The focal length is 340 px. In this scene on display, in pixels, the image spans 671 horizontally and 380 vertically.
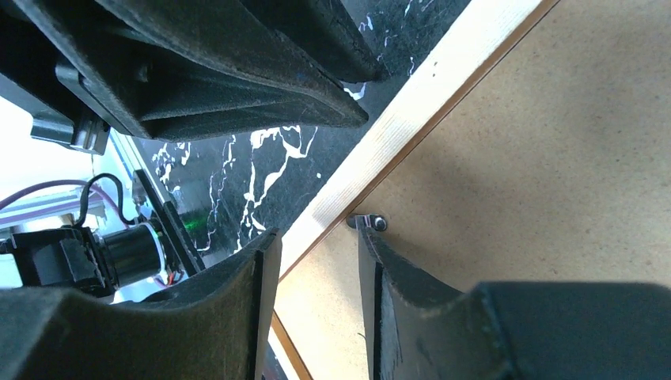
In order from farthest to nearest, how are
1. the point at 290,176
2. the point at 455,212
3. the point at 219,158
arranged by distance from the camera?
the point at 219,158 > the point at 290,176 > the point at 455,212

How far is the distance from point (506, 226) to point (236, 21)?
0.314 feet

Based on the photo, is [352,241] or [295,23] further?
[352,241]

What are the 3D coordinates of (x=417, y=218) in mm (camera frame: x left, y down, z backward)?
(-31, 10, -133)

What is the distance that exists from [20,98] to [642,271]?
15.8 cm

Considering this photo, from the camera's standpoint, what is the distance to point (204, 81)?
10.2cm

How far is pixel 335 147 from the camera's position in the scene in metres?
0.169

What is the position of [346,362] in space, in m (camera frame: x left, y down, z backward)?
(-0.006, 0.093, -0.188)

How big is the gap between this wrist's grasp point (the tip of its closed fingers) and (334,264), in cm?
3.4

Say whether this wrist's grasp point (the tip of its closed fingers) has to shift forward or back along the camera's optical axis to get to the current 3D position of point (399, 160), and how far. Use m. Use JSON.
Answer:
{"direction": "back", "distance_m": 0.021}

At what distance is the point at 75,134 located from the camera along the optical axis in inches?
3.87

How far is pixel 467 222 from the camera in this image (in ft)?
0.388

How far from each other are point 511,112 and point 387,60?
5.6 centimetres

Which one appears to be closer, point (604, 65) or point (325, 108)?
point (604, 65)

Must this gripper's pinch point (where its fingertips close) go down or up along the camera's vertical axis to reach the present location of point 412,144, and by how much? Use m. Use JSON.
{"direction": "up", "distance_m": 0.035}

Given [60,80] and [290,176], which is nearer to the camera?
[60,80]

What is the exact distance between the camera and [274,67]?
86mm

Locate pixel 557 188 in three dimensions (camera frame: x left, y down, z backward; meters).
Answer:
(-0.062, -0.001, -0.096)

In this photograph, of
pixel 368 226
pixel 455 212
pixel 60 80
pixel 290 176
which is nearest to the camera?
pixel 60 80

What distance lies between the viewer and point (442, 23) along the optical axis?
0.385 ft

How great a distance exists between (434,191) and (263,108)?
69 mm

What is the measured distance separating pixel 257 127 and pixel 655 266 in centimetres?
12.5

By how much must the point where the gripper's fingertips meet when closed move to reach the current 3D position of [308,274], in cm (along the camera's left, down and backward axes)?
(0.8, 2.8, -4.6)

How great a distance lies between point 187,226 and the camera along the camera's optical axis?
0.352m

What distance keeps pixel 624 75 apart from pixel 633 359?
8.0 cm

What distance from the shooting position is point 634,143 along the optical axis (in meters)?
0.082

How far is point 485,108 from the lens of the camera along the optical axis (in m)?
0.105
